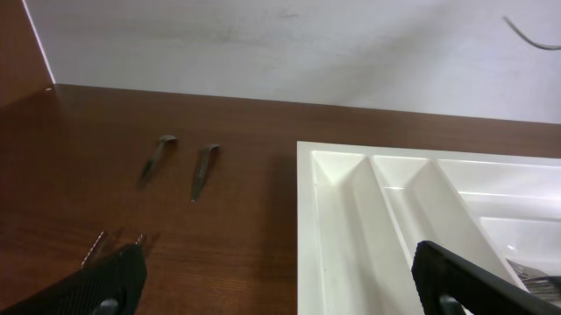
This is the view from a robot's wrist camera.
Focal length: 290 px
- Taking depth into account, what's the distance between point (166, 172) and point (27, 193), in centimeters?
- 16.0cm
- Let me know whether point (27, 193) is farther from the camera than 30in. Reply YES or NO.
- NO
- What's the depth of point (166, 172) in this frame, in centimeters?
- 38.9cm
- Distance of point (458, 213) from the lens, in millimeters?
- 290mm
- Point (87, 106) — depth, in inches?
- 21.5in
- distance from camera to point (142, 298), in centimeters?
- 24.3cm
